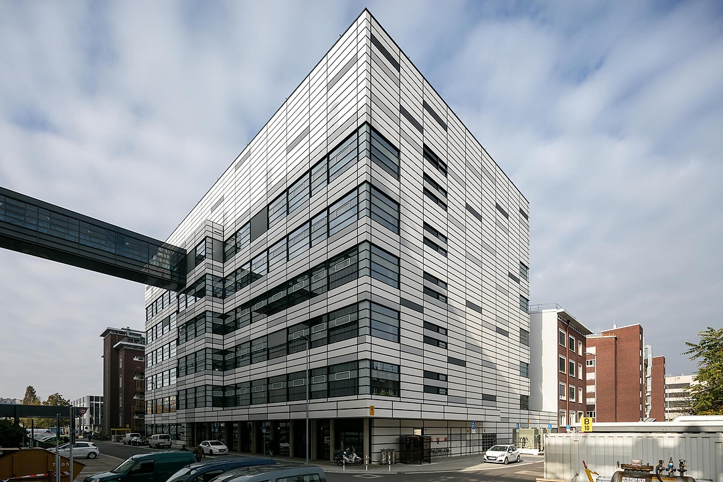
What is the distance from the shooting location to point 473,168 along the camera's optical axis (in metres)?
59.8

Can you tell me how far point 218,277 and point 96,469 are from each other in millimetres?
28765

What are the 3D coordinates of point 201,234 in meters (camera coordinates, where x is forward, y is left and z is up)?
(65.31, 19.82, 0.79)

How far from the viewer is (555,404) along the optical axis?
73312 millimetres

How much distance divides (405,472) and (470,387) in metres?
19.5

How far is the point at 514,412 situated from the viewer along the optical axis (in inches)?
2515

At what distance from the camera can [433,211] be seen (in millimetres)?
49688

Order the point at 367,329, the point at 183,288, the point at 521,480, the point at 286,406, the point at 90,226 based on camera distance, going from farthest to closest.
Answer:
the point at 183,288
the point at 90,226
the point at 286,406
the point at 367,329
the point at 521,480

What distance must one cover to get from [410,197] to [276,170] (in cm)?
1512

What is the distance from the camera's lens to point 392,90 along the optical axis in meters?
44.8

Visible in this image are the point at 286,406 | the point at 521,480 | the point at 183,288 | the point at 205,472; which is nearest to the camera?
the point at 205,472

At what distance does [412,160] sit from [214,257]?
28.7 meters

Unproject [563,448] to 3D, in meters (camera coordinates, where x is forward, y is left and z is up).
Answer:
(17.02, -6.50, -6.67)

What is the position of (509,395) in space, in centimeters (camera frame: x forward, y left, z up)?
(6259, -1749, -1836)

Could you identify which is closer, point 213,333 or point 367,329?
point 367,329

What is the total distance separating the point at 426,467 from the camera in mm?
38312

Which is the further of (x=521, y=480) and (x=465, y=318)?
(x=465, y=318)

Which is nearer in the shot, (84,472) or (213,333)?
(84,472)

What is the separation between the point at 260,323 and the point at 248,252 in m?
8.48

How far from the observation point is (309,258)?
45.7m

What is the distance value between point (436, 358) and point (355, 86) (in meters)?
24.3

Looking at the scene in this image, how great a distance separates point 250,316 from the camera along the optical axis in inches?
2173

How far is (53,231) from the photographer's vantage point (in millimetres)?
54781
